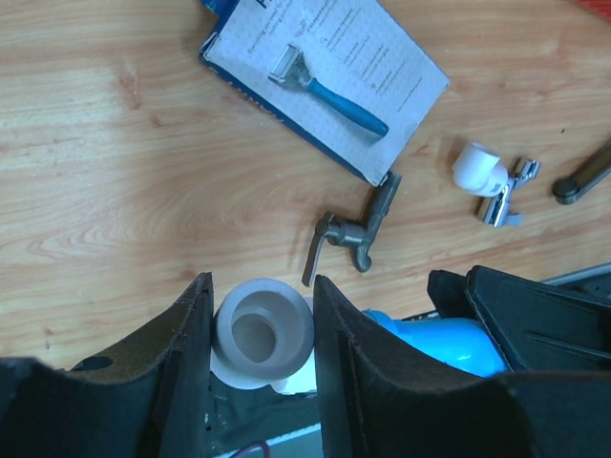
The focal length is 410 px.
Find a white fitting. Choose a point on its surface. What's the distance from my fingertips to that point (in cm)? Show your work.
Where the fingertips would meet: at (266, 281), depth ≈ 14.9 cm
White fitting: at (480, 174), depth ≈ 40.5 cm
Ahead = object depth - fingertip depth = 40.5 - 14.9 = 25.6 cm
Right of the fingertips ≈ 20.9 cm
Down from the fingertips ≈ -7.5 cm
Straight-line distance = √(ahead² + right² + down²) = √(25.6² + 20.9² + (-7.5)²) = 33.9 cm
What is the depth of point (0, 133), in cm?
29.8
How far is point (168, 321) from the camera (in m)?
0.098
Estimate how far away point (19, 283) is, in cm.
34.0
